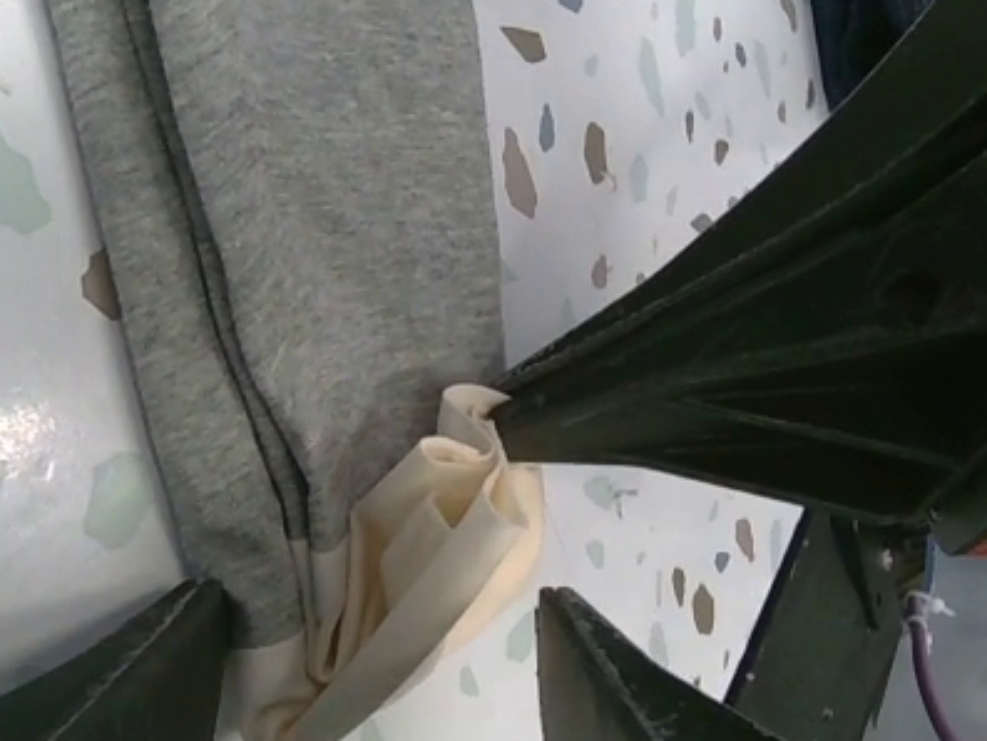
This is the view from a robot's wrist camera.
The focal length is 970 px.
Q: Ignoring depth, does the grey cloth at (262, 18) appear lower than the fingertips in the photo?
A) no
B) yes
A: A
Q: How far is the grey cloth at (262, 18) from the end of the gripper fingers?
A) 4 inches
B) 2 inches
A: A
